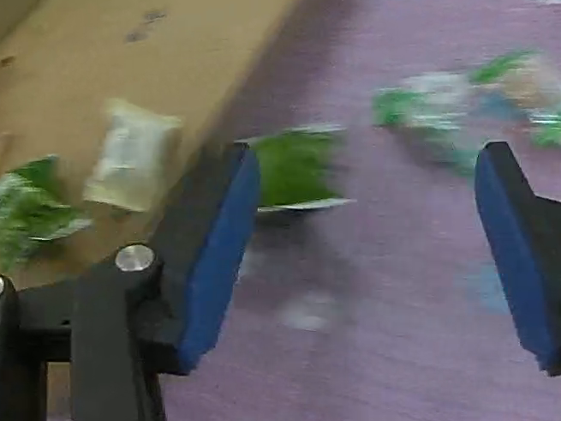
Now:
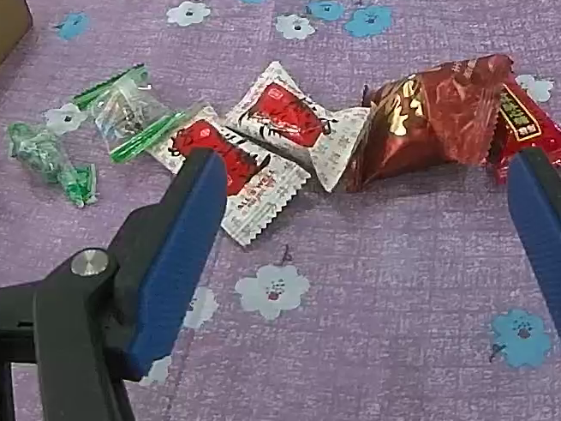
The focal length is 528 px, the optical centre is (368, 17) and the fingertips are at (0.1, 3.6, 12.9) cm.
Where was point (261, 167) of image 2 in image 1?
out of view
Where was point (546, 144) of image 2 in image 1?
out of view
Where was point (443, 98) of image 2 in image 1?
out of view
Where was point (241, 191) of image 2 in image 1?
out of view
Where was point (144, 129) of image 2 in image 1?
[550, 113]
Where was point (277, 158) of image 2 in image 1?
out of view
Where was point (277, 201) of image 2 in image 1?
out of view
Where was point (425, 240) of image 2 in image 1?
out of view
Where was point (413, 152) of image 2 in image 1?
out of view
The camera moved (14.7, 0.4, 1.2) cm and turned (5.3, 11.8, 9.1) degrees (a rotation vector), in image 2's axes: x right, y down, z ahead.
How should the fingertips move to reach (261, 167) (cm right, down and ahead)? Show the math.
Match in image 1: out of view, so can't triangulate
Estimated depth ≈ 20.1 cm
Right of the camera ≈ -4.3 cm
Down from the camera ≈ 6.0 cm
From the fingertips = (right, down, depth) − fingertips = (-4.3, 6.0, 20.1) − (0.1, 3.6, 12.9) = (-4.4, 2.4, 7.2) cm
If I closed now, would that point be between the fingertips? no
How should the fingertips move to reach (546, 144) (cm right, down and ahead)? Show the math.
Match in image 1: out of view, so can't triangulate
Estimated depth ≈ 19.2 cm
Right of the camera ≈ 6.9 cm
Down from the camera ≈ 4.9 cm
From the fingertips = (right, down, depth) − fingertips = (6.9, 4.9, 19.2) − (0.1, 3.6, 12.9) = (6.8, 1.3, 6.3) cm
If I closed now, would that point be between the fingertips? no
